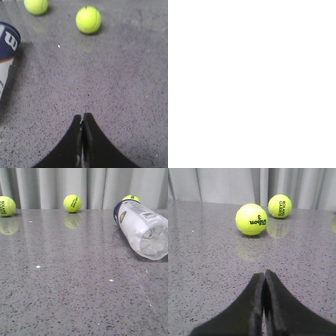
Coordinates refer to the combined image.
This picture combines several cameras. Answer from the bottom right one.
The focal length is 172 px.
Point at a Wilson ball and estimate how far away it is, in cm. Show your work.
Pixel: (251, 219)
Edges: (240, 208), (262, 230)
Size in the image = √((262 - 240)² + (230 - 208)²) = 31 px
Actual size ≈ 6.4 cm
Depth = focal length · actual size / size in the image = 172 · 6.4 / 31 = 35.5 cm
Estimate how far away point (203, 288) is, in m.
0.218
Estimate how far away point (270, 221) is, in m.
0.475
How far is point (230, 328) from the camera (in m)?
0.055
